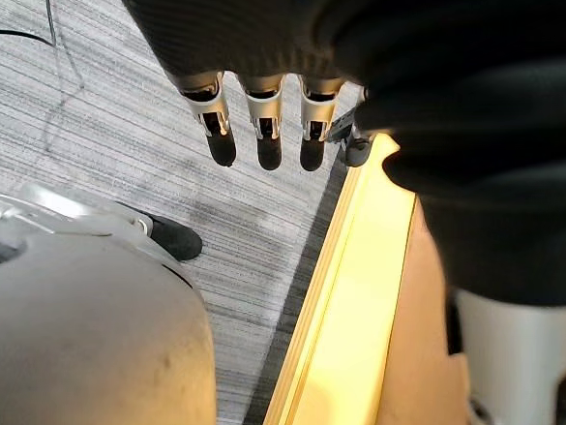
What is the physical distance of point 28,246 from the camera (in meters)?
0.13

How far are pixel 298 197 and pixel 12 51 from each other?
54.3 centimetres

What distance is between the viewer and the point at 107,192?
1.640 feet

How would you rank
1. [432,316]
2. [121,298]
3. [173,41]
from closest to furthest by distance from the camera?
1. [173,41]
2. [121,298]
3. [432,316]

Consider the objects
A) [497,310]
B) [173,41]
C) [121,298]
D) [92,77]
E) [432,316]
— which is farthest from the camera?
[92,77]

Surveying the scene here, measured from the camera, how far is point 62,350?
64 millimetres

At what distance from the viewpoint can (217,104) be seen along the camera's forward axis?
4.90 inches

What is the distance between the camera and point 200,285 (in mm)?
548

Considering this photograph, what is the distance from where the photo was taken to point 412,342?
432mm

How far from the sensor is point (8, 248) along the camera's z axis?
148 millimetres

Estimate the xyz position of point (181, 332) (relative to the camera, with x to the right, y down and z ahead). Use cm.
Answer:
(-3.6, 4.3, 10.5)

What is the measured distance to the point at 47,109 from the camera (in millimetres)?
477

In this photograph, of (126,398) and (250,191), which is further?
(250,191)

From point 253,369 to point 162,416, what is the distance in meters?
0.57

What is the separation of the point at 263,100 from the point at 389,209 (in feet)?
1.37

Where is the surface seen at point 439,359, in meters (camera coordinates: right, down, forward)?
(0.210, 0.197, 0.387)

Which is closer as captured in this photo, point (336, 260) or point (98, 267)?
point (98, 267)

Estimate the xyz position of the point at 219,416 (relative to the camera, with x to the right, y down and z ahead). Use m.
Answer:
(-0.119, 0.382, 0.545)

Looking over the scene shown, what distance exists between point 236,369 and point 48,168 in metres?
0.48

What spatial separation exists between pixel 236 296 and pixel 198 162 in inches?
10.63

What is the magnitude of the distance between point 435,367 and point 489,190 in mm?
440

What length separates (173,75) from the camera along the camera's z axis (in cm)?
9.2

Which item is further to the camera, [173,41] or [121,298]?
[121,298]
